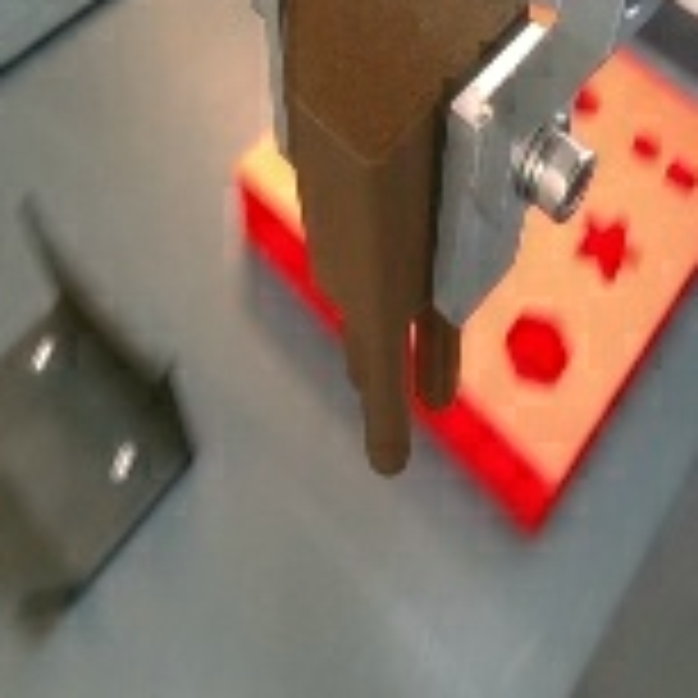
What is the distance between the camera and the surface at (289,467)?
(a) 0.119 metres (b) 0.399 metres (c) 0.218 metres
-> b
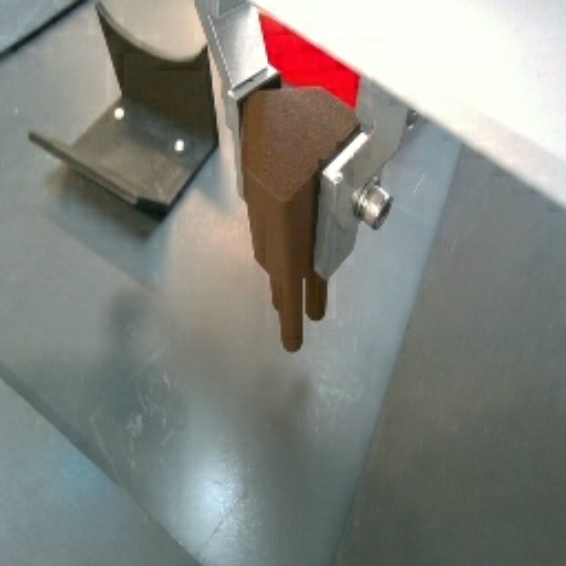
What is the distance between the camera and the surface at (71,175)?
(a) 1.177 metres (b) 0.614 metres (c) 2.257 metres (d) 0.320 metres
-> d
